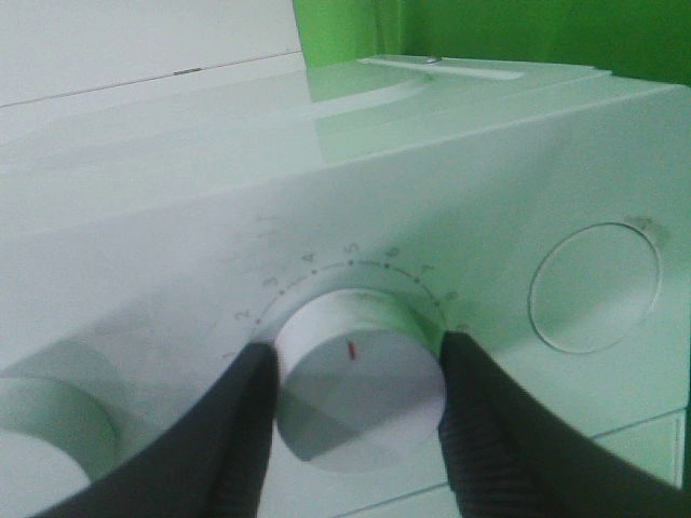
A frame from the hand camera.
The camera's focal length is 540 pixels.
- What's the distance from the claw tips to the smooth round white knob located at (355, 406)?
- 11mm
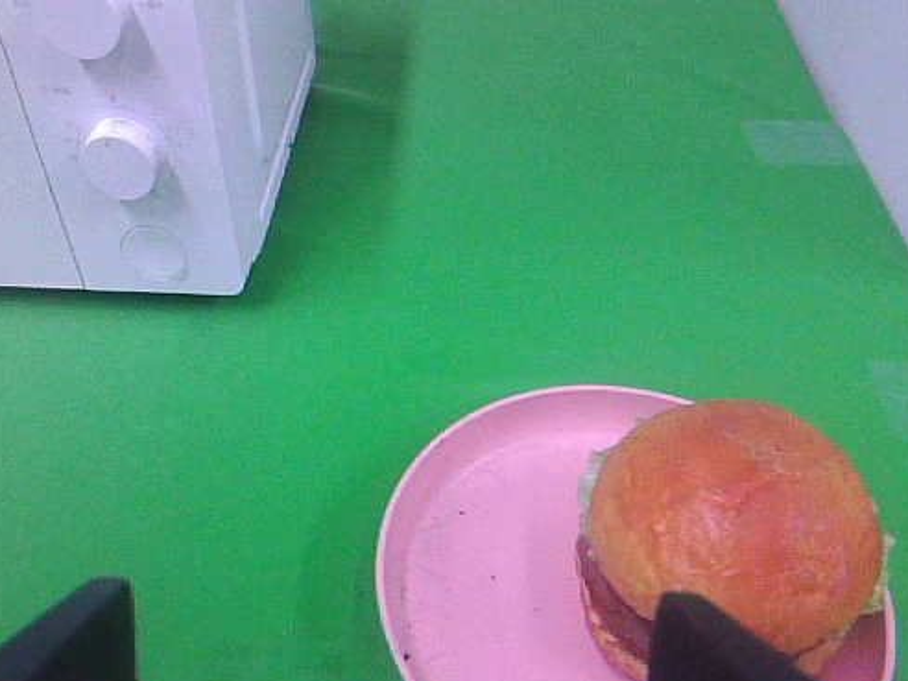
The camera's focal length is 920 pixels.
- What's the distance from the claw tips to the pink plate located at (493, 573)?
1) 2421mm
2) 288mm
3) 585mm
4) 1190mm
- 2
